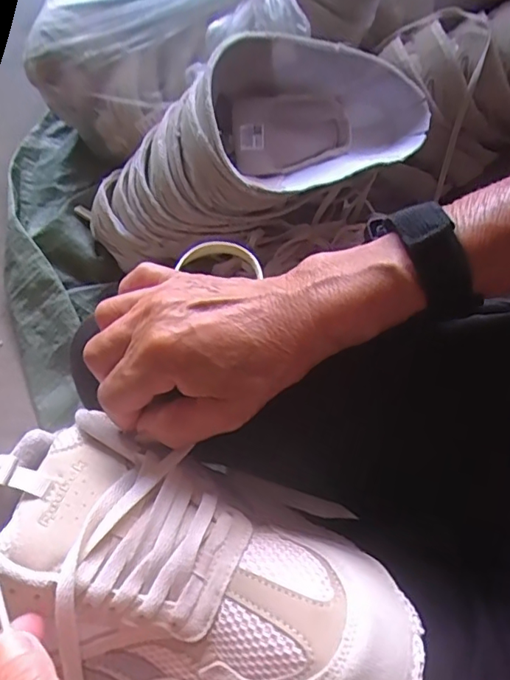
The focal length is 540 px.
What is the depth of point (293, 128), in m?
0.509
